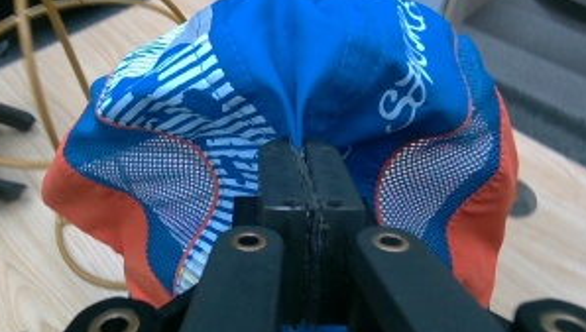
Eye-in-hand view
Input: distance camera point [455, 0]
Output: 58.0 in
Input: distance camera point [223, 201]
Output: 5.4 in
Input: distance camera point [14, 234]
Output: 15.1 in
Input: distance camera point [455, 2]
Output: 58.2 in
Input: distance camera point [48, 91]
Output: 19.8 in
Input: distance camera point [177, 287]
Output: 6.0 in
